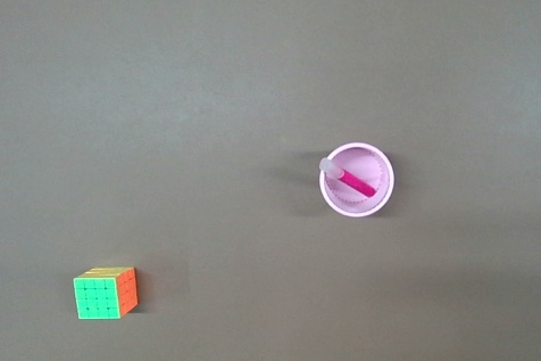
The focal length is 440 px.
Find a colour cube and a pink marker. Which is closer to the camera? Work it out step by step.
Colour cube: pixel (105, 290), depth: about 60.7 cm
Pink marker: pixel (330, 166), depth: about 52.7 cm
Compare the depths: 52.7 < 60.7
Closer: pink marker
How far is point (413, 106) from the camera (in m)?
0.61
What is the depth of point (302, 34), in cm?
59.9
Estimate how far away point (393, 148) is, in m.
0.62
